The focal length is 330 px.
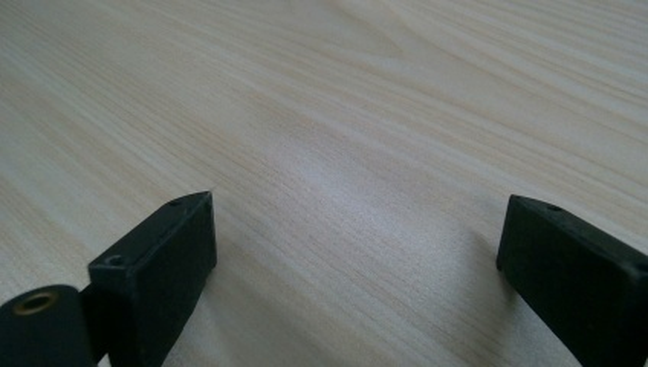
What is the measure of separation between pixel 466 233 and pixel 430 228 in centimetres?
1.2

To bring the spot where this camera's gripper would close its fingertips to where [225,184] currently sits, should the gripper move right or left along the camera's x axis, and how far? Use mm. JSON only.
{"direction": "left", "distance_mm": 43}

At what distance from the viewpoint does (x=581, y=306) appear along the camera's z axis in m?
0.06

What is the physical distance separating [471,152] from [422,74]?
0.04 meters

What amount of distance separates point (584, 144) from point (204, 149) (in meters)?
0.14

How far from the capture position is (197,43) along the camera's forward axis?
148 mm

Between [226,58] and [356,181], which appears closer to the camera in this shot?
[356,181]

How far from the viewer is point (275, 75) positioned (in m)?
0.14

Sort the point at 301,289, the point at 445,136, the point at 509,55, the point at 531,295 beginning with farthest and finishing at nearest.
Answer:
the point at 509,55 → the point at 445,136 → the point at 301,289 → the point at 531,295

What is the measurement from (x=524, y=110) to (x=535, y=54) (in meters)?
0.04

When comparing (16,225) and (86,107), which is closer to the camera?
(16,225)

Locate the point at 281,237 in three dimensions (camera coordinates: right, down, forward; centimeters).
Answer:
(-1.3, 1.7, 10.5)

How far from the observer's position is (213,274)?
0.10 m

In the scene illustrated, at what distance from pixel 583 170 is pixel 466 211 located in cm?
4.7

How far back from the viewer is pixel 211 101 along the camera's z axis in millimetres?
132

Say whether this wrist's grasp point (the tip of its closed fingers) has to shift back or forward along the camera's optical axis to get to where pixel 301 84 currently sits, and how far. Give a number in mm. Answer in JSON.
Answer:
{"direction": "forward", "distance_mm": 24}

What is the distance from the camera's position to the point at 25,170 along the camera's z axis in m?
0.12

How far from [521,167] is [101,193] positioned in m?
0.15

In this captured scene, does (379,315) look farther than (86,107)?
No

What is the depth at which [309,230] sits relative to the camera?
10.7 cm

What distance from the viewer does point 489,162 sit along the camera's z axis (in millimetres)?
118

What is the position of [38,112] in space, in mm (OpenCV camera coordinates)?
(-112, -28, 130)

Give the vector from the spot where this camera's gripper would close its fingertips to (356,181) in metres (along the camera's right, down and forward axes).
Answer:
(0.003, -0.007, 0.002)

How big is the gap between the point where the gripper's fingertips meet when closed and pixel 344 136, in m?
0.03

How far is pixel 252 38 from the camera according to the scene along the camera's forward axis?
0.490ft

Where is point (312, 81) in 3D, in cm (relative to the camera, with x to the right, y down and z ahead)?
(-0.5, -4.2, 13.7)

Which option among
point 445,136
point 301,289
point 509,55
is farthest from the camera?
point 509,55
